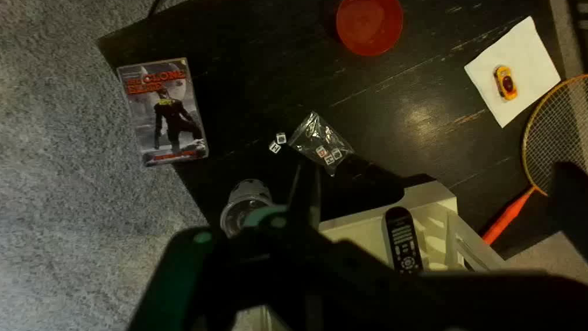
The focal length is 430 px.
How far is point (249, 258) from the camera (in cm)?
11.2
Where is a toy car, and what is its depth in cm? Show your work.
Location: (506, 85)
Opposite edges: (499, 66), (511, 99)
Span in the image = sqrt((511 - 499)^2 + (99 - 66)^2) = 35 px
Actual span ≈ 7.6 cm
Distance from the camera = focal length * actual span / span in the image = 430 * 7.6 / 35 = 93.4 cm
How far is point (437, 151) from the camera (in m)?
0.91
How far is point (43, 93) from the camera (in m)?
1.08
